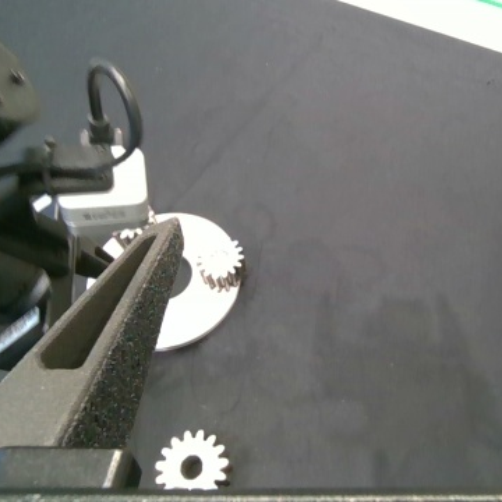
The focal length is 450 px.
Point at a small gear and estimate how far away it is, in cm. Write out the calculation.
Pixel: (191, 467)
Edge pixels: (162, 459), (226, 459)
Size in pixels = 226 - 162 = 64 px
Real size ≈ 4.9 cm
Depth = focal length × real size / size in pixels = 450 × 4.9 / 64 = 34.5 cm
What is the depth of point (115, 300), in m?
0.096
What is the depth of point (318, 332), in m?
0.406
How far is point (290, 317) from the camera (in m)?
0.413
